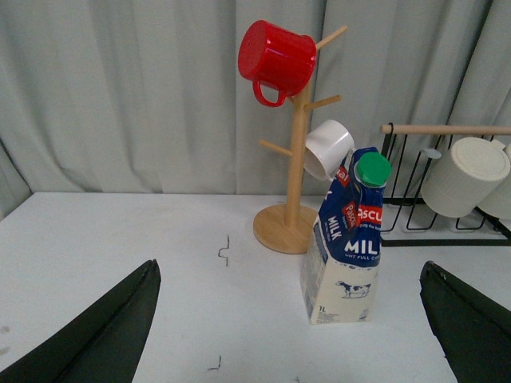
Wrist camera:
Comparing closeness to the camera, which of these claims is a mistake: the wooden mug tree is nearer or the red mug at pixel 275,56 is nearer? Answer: The wooden mug tree is nearer.
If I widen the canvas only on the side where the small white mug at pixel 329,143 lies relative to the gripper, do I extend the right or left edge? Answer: Right.
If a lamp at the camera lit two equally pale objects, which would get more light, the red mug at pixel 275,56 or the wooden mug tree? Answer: The red mug.
